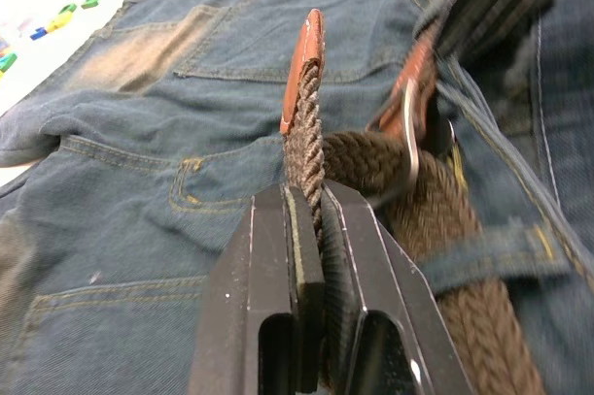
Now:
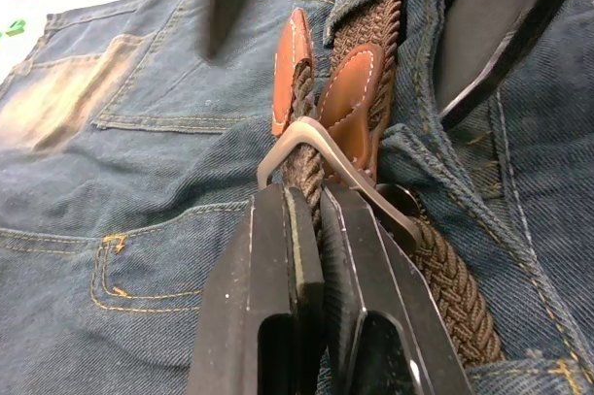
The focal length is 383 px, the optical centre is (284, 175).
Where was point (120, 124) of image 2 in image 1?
[199, 74]
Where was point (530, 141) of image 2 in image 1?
[560, 89]
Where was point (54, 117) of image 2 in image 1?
[135, 70]
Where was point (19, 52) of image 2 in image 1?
[99, 20]
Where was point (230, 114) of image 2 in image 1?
hidden
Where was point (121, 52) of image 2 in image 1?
[199, 19]
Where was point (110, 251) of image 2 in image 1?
[188, 170]
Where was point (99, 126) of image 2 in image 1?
[180, 75]
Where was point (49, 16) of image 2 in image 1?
out of view
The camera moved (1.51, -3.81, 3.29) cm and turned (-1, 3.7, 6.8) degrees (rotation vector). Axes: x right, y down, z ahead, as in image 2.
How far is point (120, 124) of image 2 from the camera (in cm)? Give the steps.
Match in image 1: (199, 74)
Lens distortion: small
With the camera's turn undone = (199, 74) rotated by (1, -3.7, -6.8) degrees = (160, 77)
Disparity in y = 77 - 124 = -47 px
Pixels from centre = 77 - 175 = -98 px
Depth = (focal length * move down - pixels from centre * move ahead) / disparity = (383 * (-3.81) - (-98) * 3.29) / (-47) = (-1459.23 - (-322.42)) / (-47) = -1136.81 / (-47) = 24.2 cm
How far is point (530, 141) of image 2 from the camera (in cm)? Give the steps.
Match in image 1: (560, 89)
Lens distortion: too large to triangulate
Depth ≈ 12.3 cm
